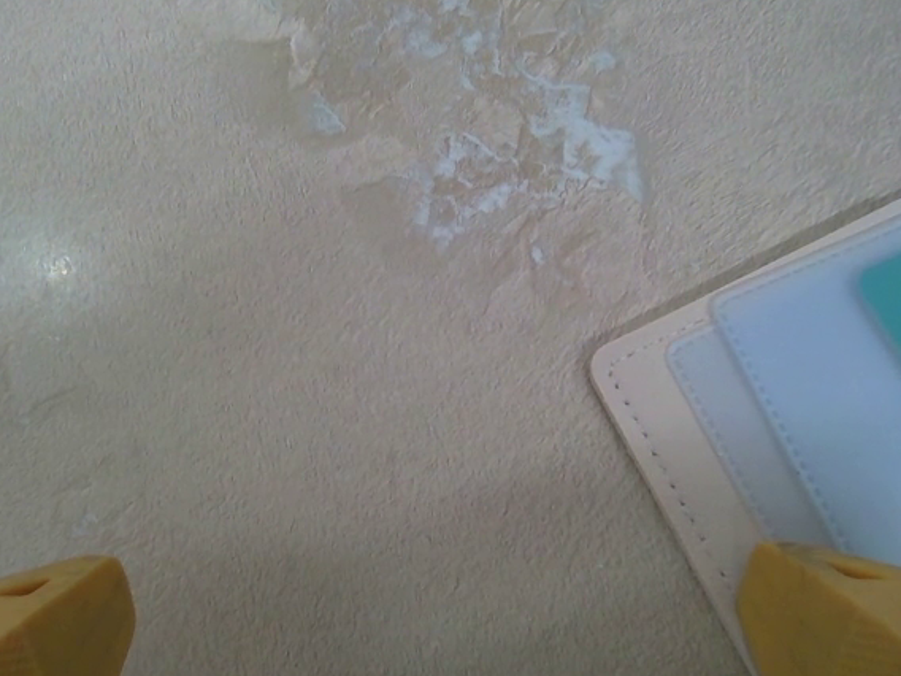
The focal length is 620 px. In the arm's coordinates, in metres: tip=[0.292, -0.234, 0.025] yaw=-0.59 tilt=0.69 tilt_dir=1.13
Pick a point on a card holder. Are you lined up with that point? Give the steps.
Card holder: pixel (781, 402)
Spot straight below the gripper: (437, 567)
Offset right in the picture ≈ 0.057 m
Offset up in the picture ≈ 0.027 m
Picture right, in the arm's axes = (cos(yaw), sin(yaw)) = (cos(-0.59), sin(-0.59)) = (0.831, -0.556)
Picture up, in the arm's axes = (-sin(yaw), cos(yaw)) = (0.556, 0.831)
Move = offset right × picture right + offset up × picture up = 0.057 × (0.831, -0.556) + 0.027 × (0.556, 0.831) = (0.062, -0.009) m
Target = tip + move = (0.292, -0.234) + (0.062, -0.009) = (0.354, -0.243) m
Distance to move = √(0.062² + (-0.009)²) = 0.063 m
Lined up (within 0.02 m)? 0.063 ≥ 0.02, so no
